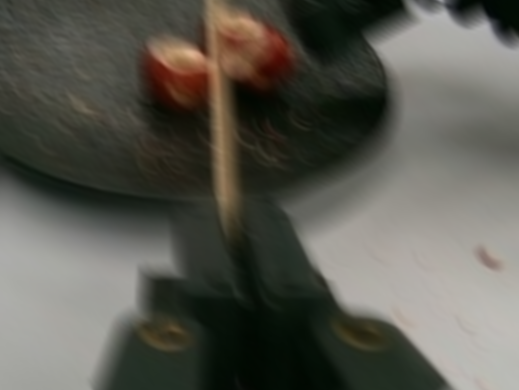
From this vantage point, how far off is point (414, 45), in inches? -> About 14.2 inches from the camera.
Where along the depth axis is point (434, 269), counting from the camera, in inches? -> 8.4 inches.
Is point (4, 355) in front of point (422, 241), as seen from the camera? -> yes
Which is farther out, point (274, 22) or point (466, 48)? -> Farther: point (466, 48)
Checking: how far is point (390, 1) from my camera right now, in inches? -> Its depth is about 9.0 inches.
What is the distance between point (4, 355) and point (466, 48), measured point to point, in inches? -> That's roughly 12.7 inches.
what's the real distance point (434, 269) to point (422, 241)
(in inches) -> About 0.6 inches apart.
